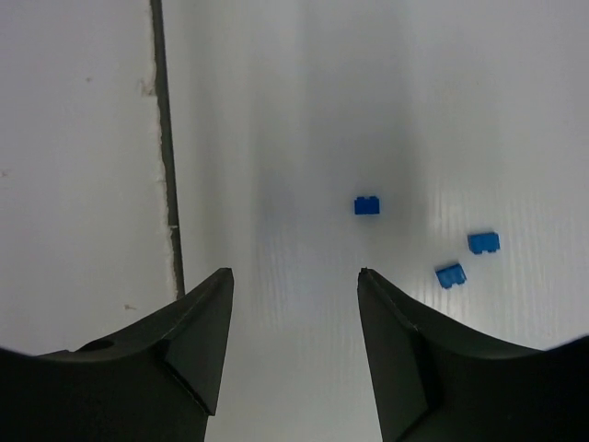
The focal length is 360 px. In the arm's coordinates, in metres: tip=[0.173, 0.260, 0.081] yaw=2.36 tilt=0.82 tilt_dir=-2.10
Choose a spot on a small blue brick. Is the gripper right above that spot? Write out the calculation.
Small blue brick: pixel (481, 243)
Going straight down, the gripper lands at: (334, 247)
Offset right in the picture ~ 0.091 m
Offset up in the picture ~ 0.006 m
Picture right, in the arm's axes = (cos(yaw), sin(yaw)) = (cos(2.36), sin(2.36)) = (-0.710, 0.704)
Picture up, in the arm's axes = (-sin(yaw), cos(yaw)) = (-0.704, -0.710)
Move = offset right * picture right + offset up * picture up = 0.091 * (-0.710, 0.704) + 0.006 * (-0.704, -0.710) = (-0.069, 0.060) m
New position = tip + move = (0.173, 0.260) + (-0.069, 0.060) = (0.104, 0.320) m
Length of the move = sqrt((-0.069)**2 + 0.060**2) = 0.091 m
Lined up (within 0.02 m)? 0.091 >= 0.02, so no
